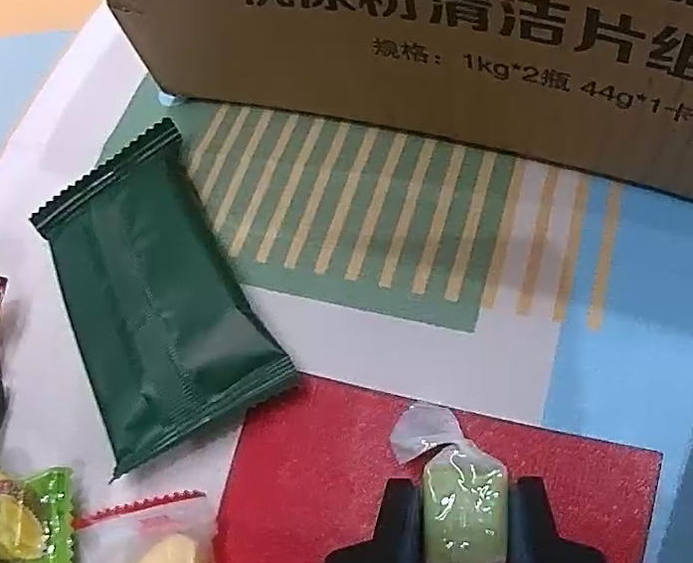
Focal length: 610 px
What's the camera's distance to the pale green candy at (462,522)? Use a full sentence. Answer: The camera is separated from the pale green candy at (462,522) by 4.3 inches.
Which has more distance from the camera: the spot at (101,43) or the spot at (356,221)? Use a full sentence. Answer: As for the spot at (356,221) and the spot at (101,43), the farther away is the spot at (101,43).
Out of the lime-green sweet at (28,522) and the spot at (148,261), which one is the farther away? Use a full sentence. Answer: Comparing the spot at (148,261) and the lime-green sweet at (28,522), the more distant object is the spot at (148,261).
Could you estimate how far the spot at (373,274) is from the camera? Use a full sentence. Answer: Looking through the camera, the spot at (373,274) is about 6.0 inches away.
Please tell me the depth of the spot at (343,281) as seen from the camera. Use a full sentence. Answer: Measured from the camera, the spot at (343,281) is 6.1 inches away.
